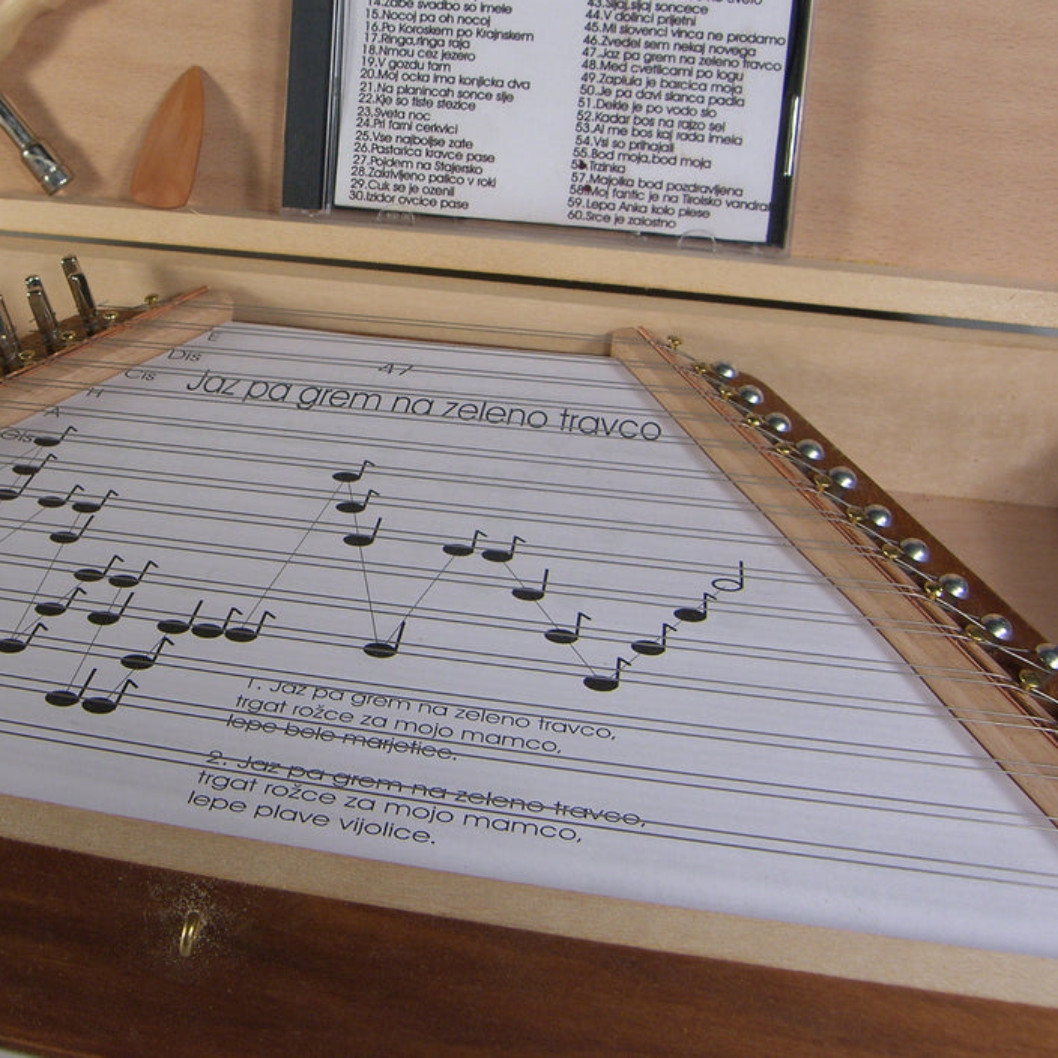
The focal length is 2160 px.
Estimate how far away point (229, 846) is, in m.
0.402
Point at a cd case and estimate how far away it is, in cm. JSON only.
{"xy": [553, 3], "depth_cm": 58.8}
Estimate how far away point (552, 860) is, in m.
0.406
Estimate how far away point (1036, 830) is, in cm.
41.6
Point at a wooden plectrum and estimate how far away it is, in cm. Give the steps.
Location: (170, 146)
Endpoints: (152, 208), (194, 68)
Apparent span = sqrt((194 - 152)**2 + (208 - 68)**2) = 146 px
True span ~ 4.1 cm
Depth = focal length * true span / apparent span = 2160 * 4.1 / 146 = 60.7 cm
